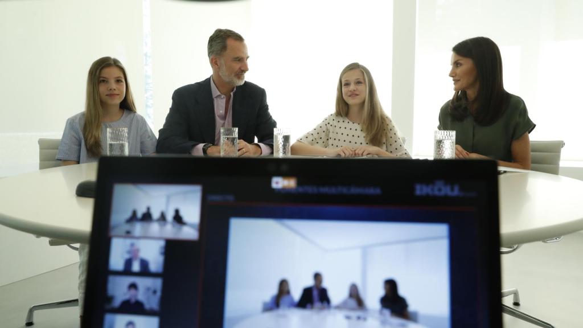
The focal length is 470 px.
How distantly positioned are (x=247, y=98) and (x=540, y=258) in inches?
96.3

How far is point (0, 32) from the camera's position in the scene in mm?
3562

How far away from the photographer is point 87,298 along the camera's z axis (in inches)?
17.4

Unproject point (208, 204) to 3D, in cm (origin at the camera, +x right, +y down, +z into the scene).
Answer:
(-8, 4, 45)

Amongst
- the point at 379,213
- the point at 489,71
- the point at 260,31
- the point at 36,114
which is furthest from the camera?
the point at 260,31

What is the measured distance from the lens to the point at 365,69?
9.54 ft

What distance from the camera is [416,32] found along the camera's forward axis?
4777 mm

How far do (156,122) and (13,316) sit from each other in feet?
11.8

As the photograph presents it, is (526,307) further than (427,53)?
No

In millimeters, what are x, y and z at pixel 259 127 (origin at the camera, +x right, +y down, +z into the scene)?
(-199, -227, 2906)

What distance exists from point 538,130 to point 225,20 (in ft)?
12.2

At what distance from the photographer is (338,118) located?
299 centimetres

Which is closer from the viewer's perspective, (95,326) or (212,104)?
(95,326)

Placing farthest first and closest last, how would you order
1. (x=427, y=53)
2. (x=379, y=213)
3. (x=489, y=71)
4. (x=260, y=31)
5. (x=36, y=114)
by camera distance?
(x=260, y=31), (x=427, y=53), (x=36, y=114), (x=489, y=71), (x=379, y=213)

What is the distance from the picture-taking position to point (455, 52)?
2.56 meters

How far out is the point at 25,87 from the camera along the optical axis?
380cm

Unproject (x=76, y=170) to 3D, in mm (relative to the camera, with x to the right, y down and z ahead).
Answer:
(-807, 25, 1764)

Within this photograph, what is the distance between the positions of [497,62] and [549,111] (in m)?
2.39

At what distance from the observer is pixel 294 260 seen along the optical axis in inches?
17.1

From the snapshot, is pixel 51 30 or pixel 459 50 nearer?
pixel 459 50

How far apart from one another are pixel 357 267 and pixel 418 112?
182 inches

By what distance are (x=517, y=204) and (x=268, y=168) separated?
0.82 meters

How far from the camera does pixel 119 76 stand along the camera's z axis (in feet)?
8.31
